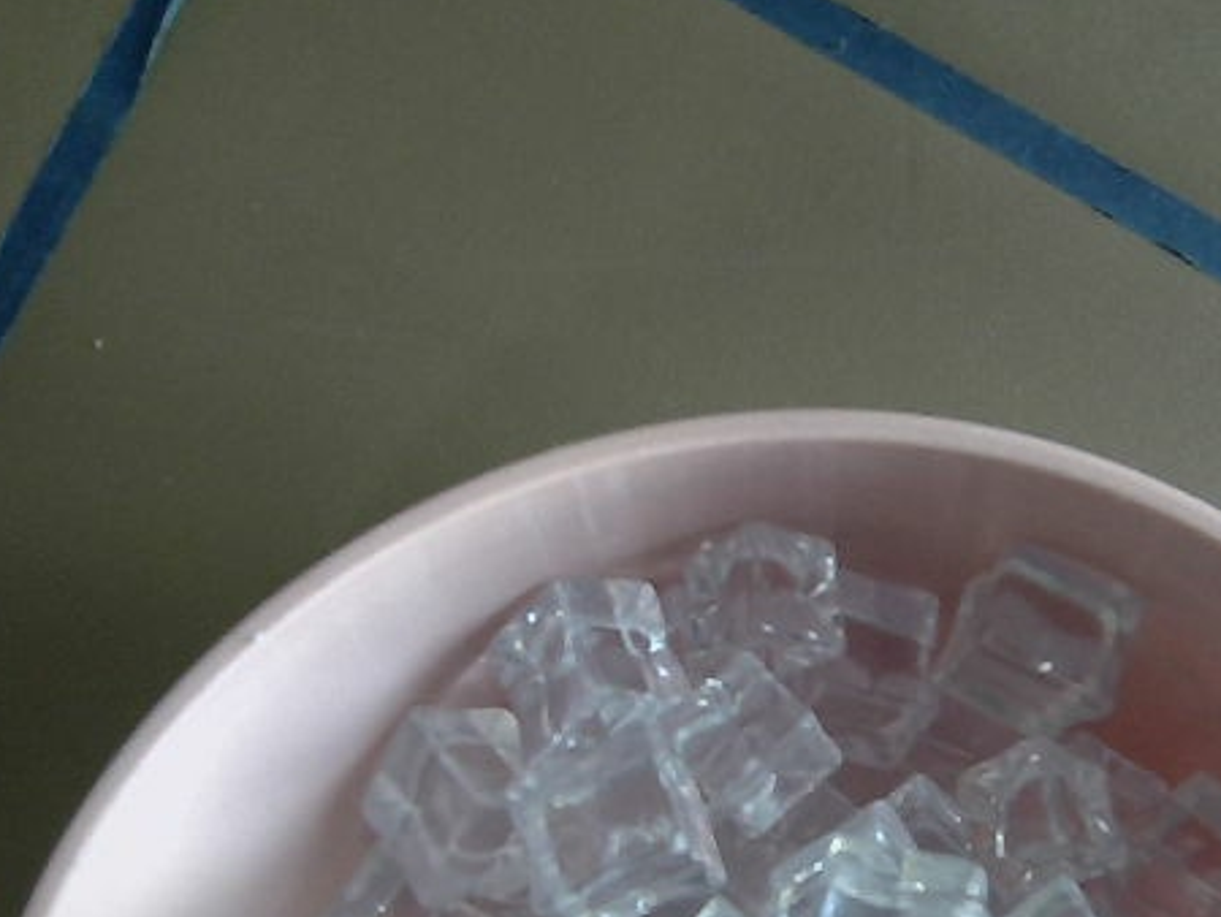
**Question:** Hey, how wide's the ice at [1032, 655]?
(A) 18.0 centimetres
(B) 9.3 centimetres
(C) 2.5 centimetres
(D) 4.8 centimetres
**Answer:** C

